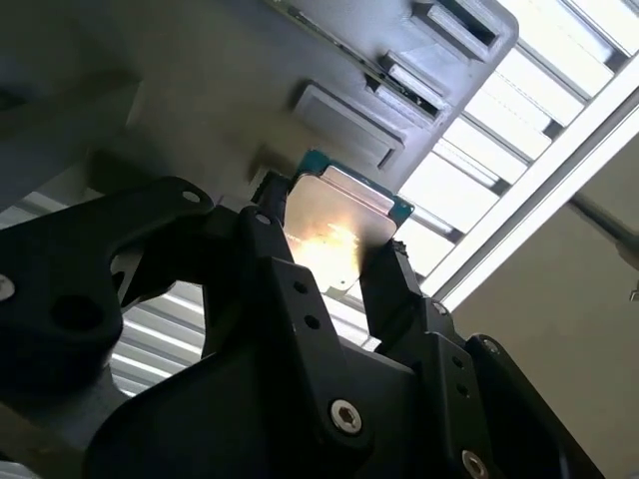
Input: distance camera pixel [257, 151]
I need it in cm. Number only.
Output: 21.2
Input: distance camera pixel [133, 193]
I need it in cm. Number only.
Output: 9.5
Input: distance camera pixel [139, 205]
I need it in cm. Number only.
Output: 9.3
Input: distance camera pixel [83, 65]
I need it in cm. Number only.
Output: 18.8
